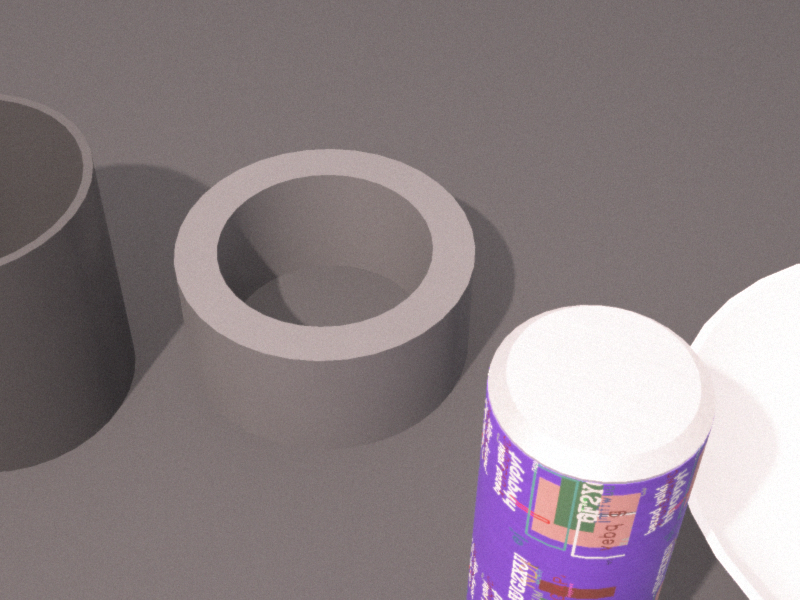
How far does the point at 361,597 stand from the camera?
0.402 meters

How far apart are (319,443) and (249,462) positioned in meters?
0.025

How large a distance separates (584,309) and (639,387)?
2.6 centimetres

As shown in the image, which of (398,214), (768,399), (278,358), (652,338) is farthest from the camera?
(398,214)

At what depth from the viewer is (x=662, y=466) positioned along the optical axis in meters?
0.278

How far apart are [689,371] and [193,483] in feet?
0.659

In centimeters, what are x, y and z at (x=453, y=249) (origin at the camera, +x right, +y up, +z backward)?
(1.9, 1.8, -44.2)

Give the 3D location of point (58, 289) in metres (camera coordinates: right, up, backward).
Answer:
(-0.106, 0.003, -0.392)

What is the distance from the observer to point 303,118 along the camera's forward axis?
22.31 inches

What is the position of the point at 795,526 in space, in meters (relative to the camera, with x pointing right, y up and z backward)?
(0.131, -0.075, -0.417)

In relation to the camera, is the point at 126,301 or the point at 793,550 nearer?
the point at 793,550

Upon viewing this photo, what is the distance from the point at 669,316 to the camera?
486mm

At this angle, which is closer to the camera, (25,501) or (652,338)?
(652,338)

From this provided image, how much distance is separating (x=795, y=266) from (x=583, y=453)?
0.197 metres

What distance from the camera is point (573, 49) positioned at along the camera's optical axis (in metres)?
0.605

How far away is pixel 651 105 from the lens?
0.576m

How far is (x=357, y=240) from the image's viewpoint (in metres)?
0.491

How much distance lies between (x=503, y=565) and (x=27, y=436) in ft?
0.608

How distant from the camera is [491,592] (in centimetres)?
33.4

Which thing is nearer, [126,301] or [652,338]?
[652,338]

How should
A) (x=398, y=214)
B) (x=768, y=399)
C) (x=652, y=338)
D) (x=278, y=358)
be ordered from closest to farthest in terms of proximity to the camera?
(x=652, y=338)
(x=278, y=358)
(x=768, y=399)
(x=398, y=214)

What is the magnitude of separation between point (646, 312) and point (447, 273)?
0.318ft

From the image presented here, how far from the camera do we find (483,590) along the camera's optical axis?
1.113 feet
